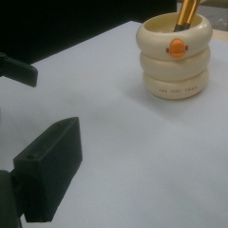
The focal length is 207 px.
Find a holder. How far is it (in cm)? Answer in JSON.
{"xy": [175, 56], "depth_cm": 25.0}
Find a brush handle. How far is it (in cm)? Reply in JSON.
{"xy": [185, 13], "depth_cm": 28.5}
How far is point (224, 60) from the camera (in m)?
0.37
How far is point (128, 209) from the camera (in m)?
0.20
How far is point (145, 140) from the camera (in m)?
0.26
